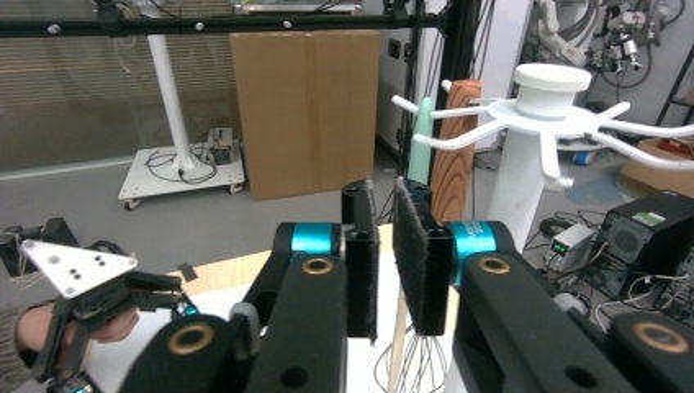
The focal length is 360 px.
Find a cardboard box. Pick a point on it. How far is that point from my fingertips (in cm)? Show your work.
Where the fingertips would meet: at (375, 216), depth ≈ 11.2 cm
Cardboard box: at (306, 105), depth ≈ 184.7 cm
Forward = object depth - fingertip depth = 184.7 - 11.2 = 173.5 cm
Right of the fingertips ≈ -21.8 cm
Down from the fingertips ≈ -47.4 cm
Straight-line distance = √(forward² + right² + down²) = √(173.5² + (-21.8)² + (-47.4)²) = 181.2 cm
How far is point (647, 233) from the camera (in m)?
1.256
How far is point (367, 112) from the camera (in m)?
1.979
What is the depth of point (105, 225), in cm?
180.7
